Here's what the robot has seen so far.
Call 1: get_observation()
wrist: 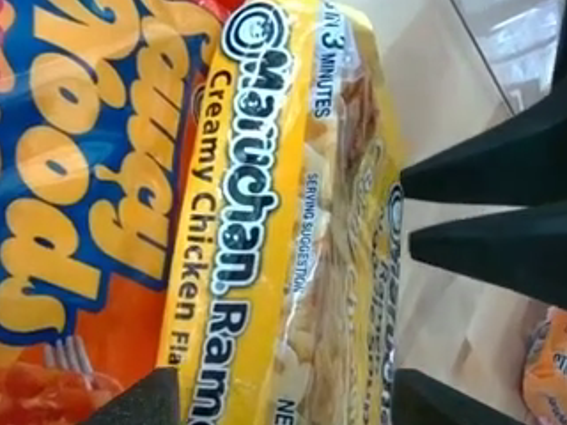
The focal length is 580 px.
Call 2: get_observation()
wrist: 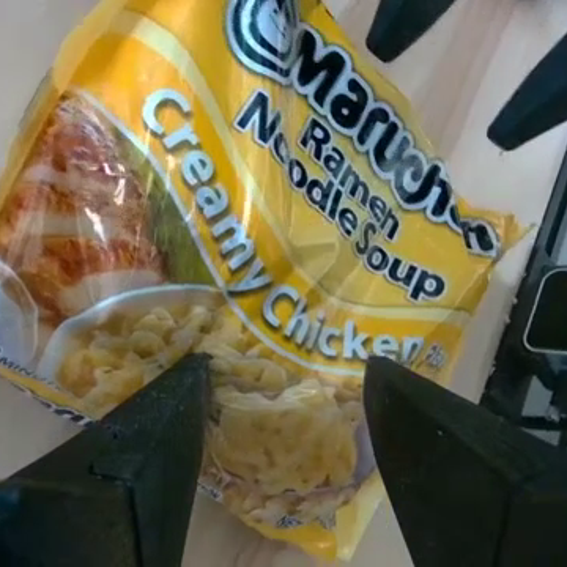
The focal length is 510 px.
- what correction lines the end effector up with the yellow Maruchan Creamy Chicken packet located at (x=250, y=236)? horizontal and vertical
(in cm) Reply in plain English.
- Move the gripper 0.8 cm to the left and 3.0 cm up.
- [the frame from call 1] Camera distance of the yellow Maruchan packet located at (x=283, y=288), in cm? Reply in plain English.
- Close to 11.4 cm.
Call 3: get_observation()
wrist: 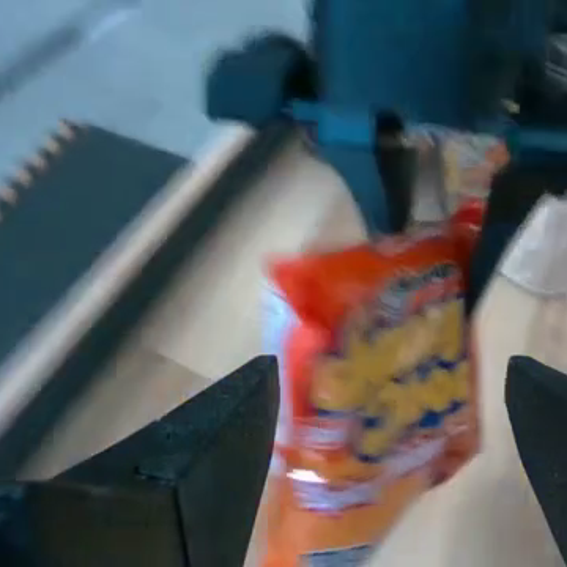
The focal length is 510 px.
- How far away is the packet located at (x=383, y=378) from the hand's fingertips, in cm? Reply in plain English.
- It's 5.5 cm.
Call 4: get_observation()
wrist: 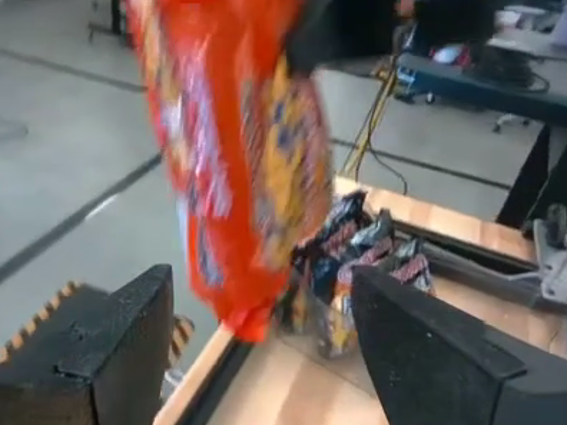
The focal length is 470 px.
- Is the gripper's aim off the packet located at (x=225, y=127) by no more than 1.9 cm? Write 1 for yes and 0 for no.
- 0
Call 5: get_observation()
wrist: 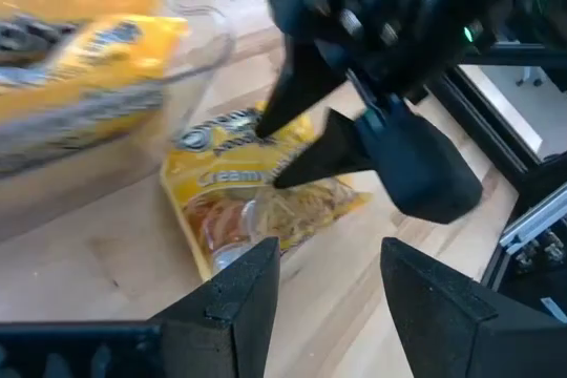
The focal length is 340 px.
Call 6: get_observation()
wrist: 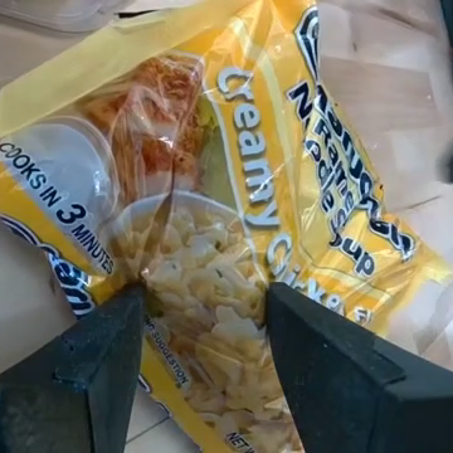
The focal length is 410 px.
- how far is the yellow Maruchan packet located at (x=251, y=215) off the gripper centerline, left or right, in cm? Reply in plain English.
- Close to 1.0 cm to the right.
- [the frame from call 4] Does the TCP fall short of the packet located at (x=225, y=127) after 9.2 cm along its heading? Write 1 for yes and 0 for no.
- 0
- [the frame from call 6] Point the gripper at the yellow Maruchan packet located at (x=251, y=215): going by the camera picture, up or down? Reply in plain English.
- That's a move up.
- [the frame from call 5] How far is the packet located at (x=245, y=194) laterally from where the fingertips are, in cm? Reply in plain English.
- 4.4 cm to the left, roughly.
